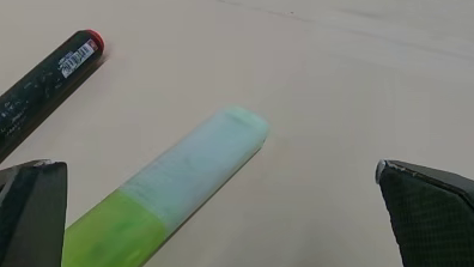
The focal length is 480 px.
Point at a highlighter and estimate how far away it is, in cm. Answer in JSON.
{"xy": [164, 202], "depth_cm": 17.0}
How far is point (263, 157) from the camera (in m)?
0.199
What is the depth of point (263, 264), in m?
0.159
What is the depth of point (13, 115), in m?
0.191
